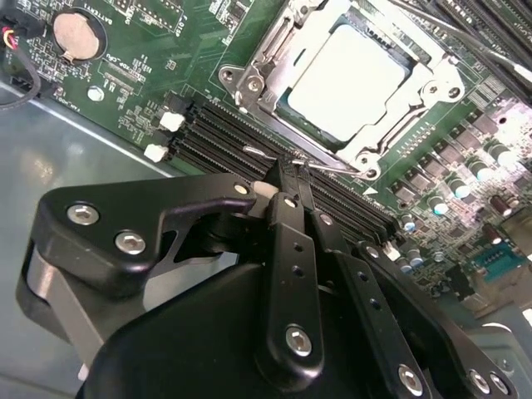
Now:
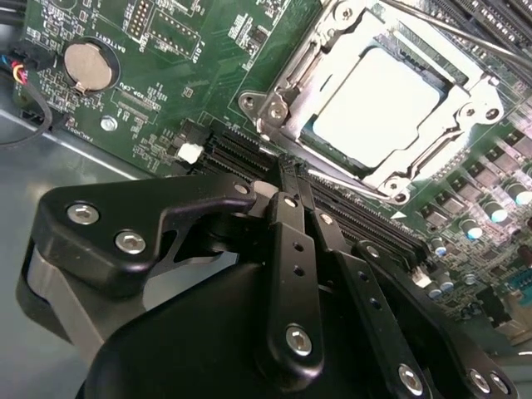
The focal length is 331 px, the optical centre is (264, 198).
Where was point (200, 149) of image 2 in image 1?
[182, 118]
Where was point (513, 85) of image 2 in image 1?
[472, 65]
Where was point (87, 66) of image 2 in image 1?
[75, 35]
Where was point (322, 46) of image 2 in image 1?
[295, 22]
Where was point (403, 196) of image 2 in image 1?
[374, 172]
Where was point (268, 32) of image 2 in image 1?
[246, 8]
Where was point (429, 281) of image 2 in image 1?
[398, 255]
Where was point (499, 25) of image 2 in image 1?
[457, 8]
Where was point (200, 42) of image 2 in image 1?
[183, 16]
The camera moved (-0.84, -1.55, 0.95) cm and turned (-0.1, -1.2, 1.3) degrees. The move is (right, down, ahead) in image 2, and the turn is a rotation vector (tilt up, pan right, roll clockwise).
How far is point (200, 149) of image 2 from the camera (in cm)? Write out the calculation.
Match in image 1: (182, 118)
Lens distortion: small
Corrected for the turn = (182, 118) rotated by (0.1, 1.2, -1.3) degrees = (188, 120)
Shift in y = 120 - 149 = -29 px
Pixels from centre = 120 - 198 = -78 px
Depth = (focal length * move down - pixels from centre * move ahead) / shift = (331 * (-1.55) - (-78) * 0.95) / (-29) = (-513.05 - (-74.1)) / (-29) = -438.95 / (-29) = 15.1 cm
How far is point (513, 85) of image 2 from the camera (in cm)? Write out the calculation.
Match in image 1: (472, 65)
Lens distortion: small
Corrected for the turn = (472, 65) rotated by (0.1, 1.2, -1.3) degrees = (479, 58)
Shift in x = 479 - 513 = -34 px
Pixels from centre = 479 - 264 = 215 px
Depth = (focal length * move right - pixels from centre * move ahead) / shift = (331 * (-0.84) - 215 * 0.95) / (-34) = (-278.04 - 204.25) / (-34) = -482.29 / (-34) = 14.2 cm
